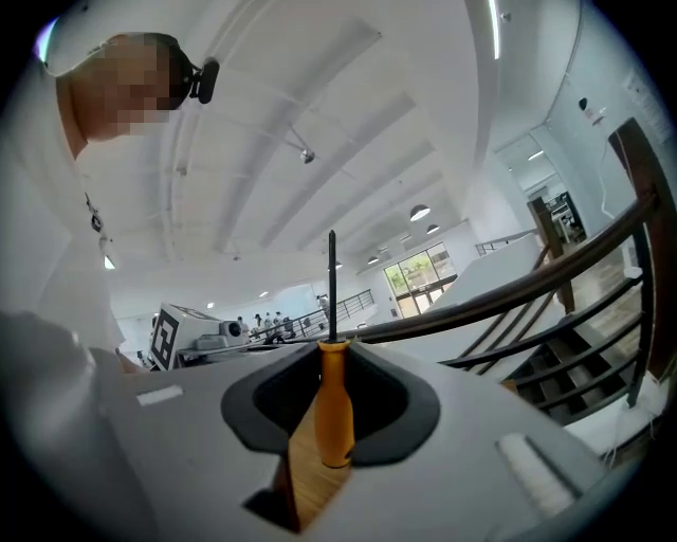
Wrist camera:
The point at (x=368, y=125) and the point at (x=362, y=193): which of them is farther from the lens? the point at (x=362, y=193)
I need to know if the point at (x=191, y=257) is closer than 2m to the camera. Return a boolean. false
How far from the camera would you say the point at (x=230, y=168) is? 2.32m
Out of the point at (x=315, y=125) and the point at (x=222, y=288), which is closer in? the point at (x=315, y=125)
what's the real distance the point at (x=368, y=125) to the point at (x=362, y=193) 1.96m
